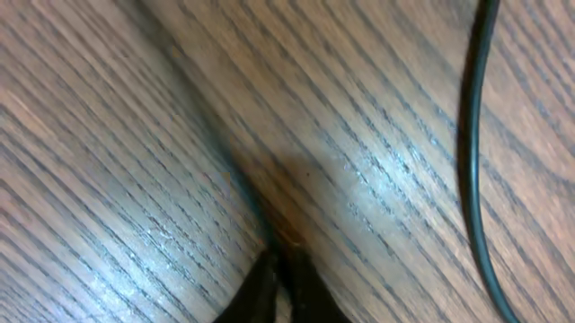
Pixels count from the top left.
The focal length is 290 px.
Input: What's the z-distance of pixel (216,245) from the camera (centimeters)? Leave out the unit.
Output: 9.8
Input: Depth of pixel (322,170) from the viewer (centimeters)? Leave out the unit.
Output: 9.4
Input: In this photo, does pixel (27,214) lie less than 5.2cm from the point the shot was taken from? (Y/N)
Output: N.
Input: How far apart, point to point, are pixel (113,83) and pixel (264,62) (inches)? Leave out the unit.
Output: 1.8
